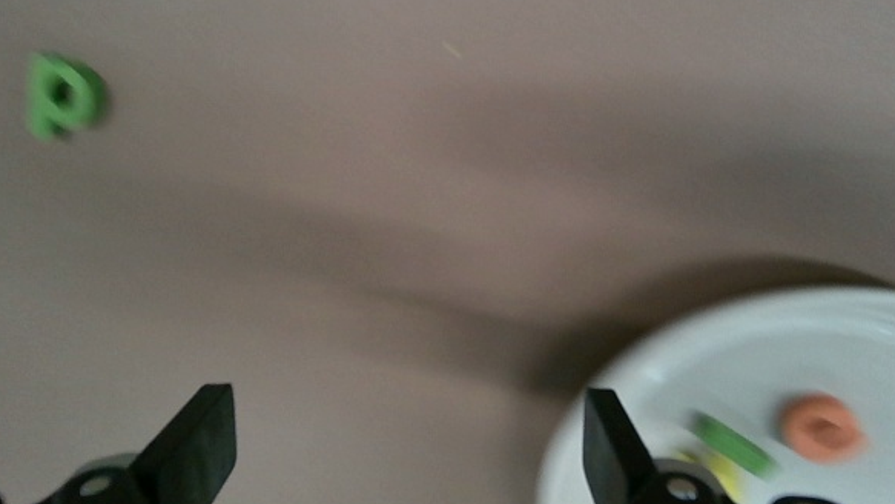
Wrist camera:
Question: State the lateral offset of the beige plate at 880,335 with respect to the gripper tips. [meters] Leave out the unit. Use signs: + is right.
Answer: 0.163

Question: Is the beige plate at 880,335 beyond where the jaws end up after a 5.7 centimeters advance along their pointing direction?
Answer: no

